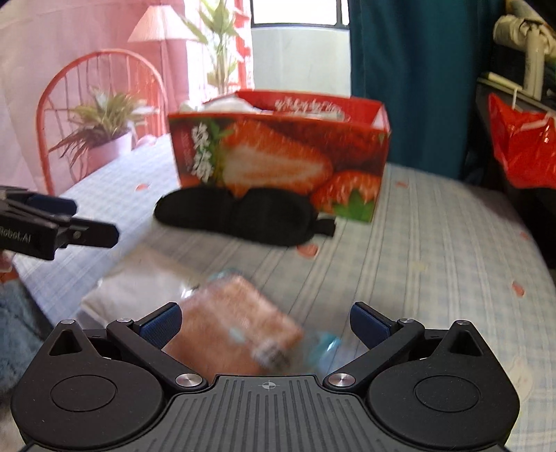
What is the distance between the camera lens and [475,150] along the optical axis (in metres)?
0.411

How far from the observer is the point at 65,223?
0.415ft

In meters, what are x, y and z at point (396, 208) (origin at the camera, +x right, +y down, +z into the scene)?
(0.194, -0.052, 0.352)

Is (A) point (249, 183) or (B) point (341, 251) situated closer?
(B) point (341, 251)

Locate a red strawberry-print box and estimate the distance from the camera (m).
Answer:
(278, 156), 0.311 m

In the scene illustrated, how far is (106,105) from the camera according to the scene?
49.5cm

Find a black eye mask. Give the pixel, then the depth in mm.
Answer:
(240, 216), 321 mm

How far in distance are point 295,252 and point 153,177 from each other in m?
0.331

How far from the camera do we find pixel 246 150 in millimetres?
323

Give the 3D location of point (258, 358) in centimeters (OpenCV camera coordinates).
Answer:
(-0.5, 7.3, 15.3)

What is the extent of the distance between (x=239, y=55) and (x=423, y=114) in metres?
0.787

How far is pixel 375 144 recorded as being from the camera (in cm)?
25.5

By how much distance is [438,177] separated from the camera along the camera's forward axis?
454mm

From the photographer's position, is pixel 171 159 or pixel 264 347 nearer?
pixel 264 347

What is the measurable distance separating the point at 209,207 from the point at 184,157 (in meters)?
0.100

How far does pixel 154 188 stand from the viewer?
42.1 cm

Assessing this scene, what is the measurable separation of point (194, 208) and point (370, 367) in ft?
1.041

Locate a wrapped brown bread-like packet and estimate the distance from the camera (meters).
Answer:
(232, 333), 0.167 meters

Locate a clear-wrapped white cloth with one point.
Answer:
[138, 288]

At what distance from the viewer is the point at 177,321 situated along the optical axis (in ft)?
0.392

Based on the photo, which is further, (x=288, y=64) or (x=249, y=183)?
(x=288, y=64)

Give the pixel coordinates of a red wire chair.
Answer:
(41, 124)
